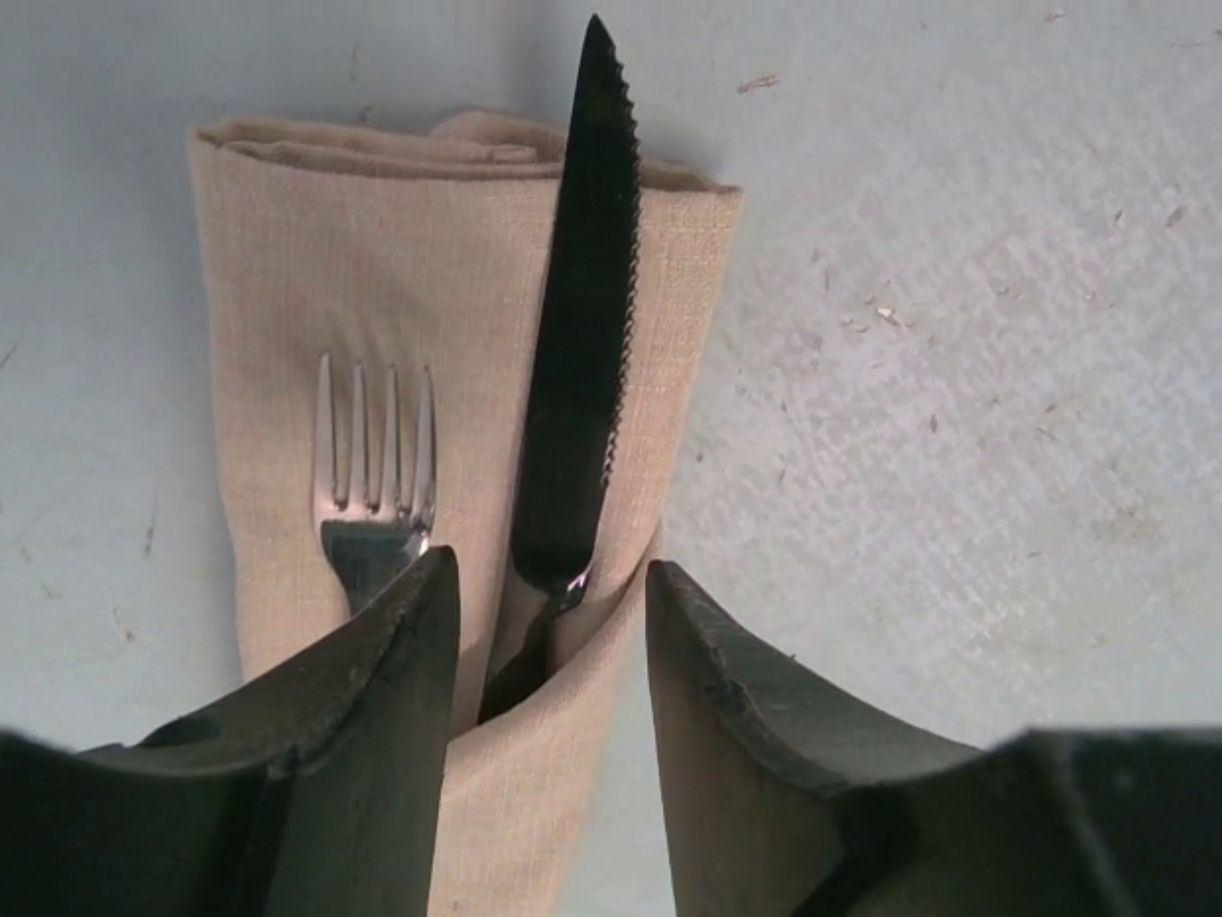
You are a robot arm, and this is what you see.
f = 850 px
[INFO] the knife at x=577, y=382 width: 1.8cm
